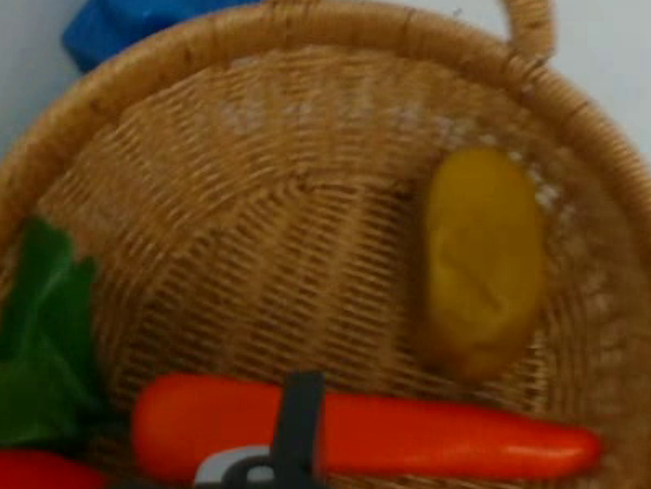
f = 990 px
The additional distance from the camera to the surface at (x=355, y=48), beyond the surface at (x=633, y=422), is 5.3 cm.
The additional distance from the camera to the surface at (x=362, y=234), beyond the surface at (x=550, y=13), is 6.8 cm.
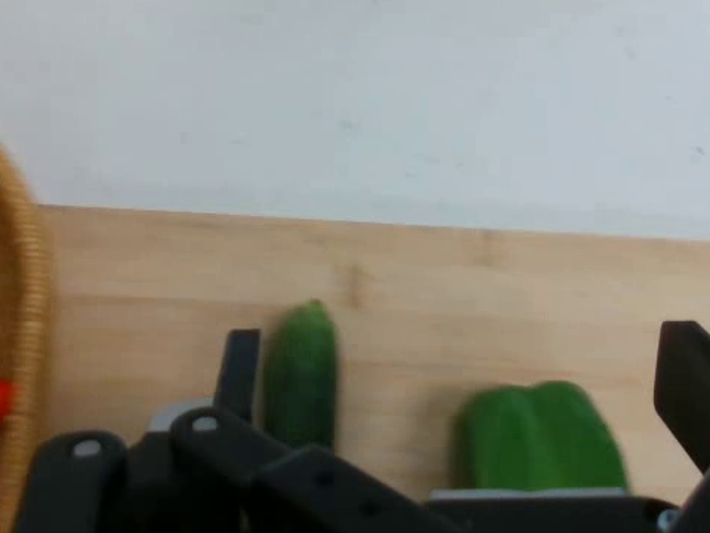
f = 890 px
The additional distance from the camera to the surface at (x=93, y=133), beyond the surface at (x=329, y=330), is 7.6 cm.
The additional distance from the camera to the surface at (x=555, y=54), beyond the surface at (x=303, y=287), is 6.9 cm.
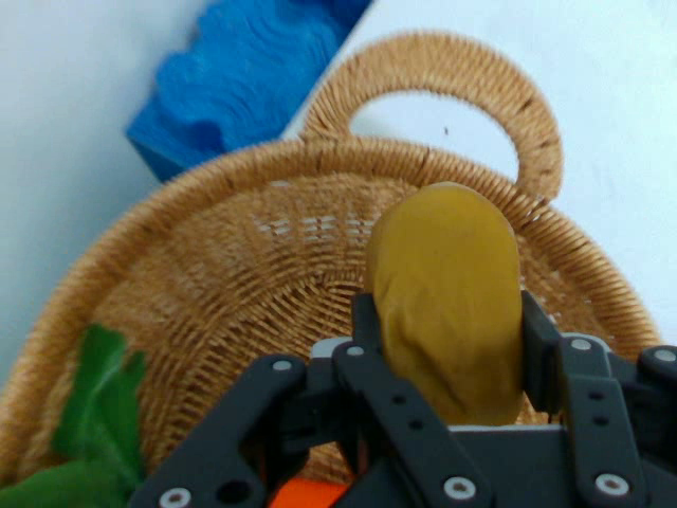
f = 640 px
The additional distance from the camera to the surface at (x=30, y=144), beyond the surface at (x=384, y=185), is 12.9 cm.
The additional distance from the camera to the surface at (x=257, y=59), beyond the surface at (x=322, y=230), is 16.7 cm.
